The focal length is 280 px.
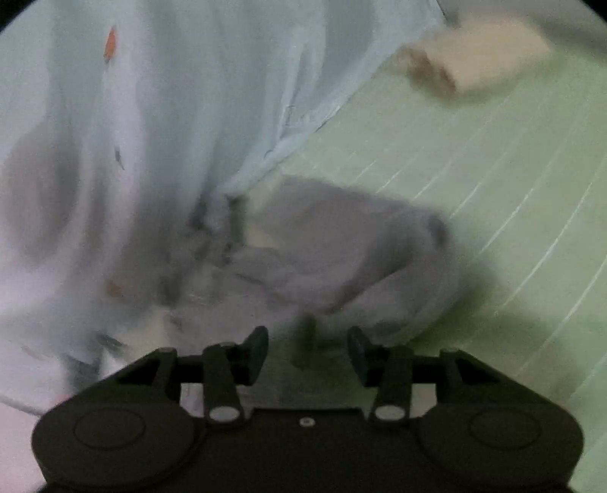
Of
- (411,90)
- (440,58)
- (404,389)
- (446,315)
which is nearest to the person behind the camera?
(404,389)

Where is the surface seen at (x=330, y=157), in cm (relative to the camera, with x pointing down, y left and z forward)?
(-15.2, -3.1, 38.7)

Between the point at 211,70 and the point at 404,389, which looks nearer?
the point at 404,389

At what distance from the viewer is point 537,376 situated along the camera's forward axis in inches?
5.15

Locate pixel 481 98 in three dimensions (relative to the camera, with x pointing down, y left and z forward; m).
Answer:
(-0.200, -0.208, 0.254)

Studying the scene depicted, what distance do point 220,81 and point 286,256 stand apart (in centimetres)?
29.9

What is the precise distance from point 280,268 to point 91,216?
368mm

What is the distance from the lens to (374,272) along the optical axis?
0.225m

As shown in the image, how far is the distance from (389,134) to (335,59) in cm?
21.0

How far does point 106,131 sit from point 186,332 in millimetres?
346

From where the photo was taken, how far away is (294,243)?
0.350 metres

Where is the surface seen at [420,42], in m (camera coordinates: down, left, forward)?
(-0.331, -0.167, 0.304)

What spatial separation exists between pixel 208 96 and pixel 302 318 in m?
0.364

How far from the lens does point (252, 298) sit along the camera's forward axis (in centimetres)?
32.5

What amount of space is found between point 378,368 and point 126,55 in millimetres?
482

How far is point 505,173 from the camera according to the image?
20.5 centimetres

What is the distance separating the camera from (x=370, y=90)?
40.7 centimetres

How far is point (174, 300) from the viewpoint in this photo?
0.466 m

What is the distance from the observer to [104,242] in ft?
1.396

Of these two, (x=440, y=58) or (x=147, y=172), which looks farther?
(x=147, y=172)

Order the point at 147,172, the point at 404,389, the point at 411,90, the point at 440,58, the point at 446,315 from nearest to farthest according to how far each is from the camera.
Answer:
the point at 404,389 < the point at 446,315 < the point at 440,58 < the point at 411,90 < the point at 147,172

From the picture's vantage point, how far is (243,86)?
1.268ft
